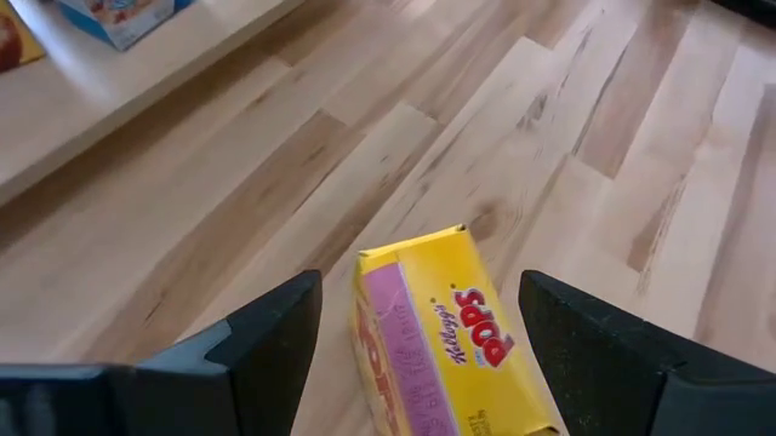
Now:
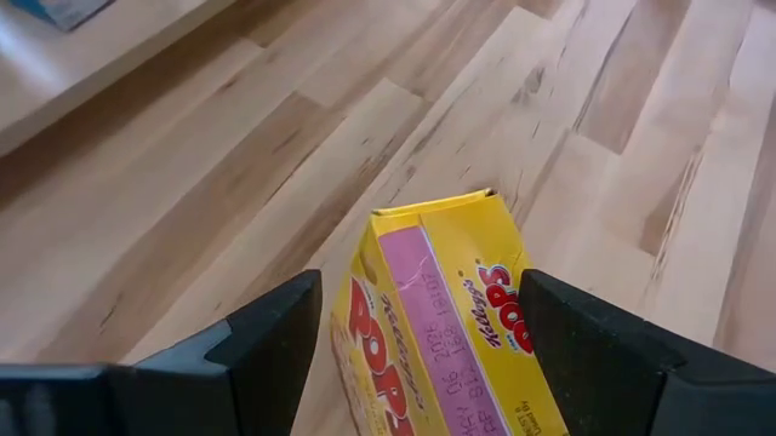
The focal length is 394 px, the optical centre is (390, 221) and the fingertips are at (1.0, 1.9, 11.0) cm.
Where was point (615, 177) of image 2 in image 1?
[608, 200]
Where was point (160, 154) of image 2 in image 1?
[198, 163]
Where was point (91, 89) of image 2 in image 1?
[139, 106]
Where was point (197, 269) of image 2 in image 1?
[232, 271]
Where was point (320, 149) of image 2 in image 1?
[343, 164]
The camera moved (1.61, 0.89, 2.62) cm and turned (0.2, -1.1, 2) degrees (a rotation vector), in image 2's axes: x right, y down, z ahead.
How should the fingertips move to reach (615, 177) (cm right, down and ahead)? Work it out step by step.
In image 1: (608, 200)
Lens distortion: small
Corrected for the turn = (608, 200) rotated by (-0.2, 1.1, -2) degrees = (617, 193)
Parallax in y = 193 - 177 = 16 px
Pixels from centre = 193 - 221 = -28 px
Depth = (focal length * move down - pixels from centre * move ahead) / parallax = (394 * 0.89 - (-28) * 2.62) / 16 = (350.66 - (-73.36)) / 16 = 424.02 / 16 = 26.5 cm
Right of the camera ≈ 15.3 cm
Down from the camera ≈ -3.0 cm
Offset = (right, down, depth) - fingertips = (15.3, -3.0, 26.5) - (1.0, 1.9, 11.0) = (14.3, -4.9, 15.5) cm
Between the fingers? no
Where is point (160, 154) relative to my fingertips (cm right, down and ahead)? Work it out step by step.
In image 1: (198, 163)
Lens distortion: small
Corrected for the turn = (198, 163) rotated by (-0.2, 1.1, -2) degrees = (206, 171)
Parallax in x = 206 - 160 = 46 px
Pixels from centre = 206 - 390 = -184 px
Depth = (focal length * move right - pixels from centre * move ahead) / parallax = (394 * 1.61 - (-184) * 2.62) / 46 = (634.34 - (-482.08)) / 46 = 1116.42 / 46 = 24.3 cm
Right of the camera = (x - centre x) * depth / focal length = (160 - 390) * 24.3 / 394 = -14.2 cm
Down from the camera = (y - centre y) * depth / focal length = (154 - 221) * 24.3 / 394 = -4.1 cm
Offset = (right, down, depth) - fingertips = (-14.2, -4.1, 24.3) - (1.0, 1.9, 11.0) = (-15.2, -6.0, 13.3) cm
Between the fingers? no
